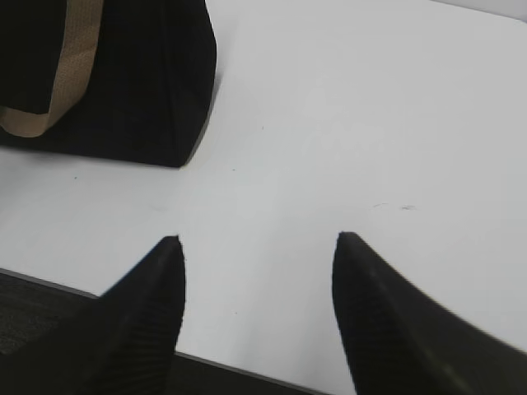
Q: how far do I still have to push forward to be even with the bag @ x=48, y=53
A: approx. 25.3 centimetres
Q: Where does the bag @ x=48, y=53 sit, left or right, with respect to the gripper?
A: left
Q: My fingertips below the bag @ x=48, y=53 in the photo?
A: yes
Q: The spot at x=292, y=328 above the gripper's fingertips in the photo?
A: no
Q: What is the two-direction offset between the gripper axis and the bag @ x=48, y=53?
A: 17.0 centimetres left, then 3.2 centimetres up
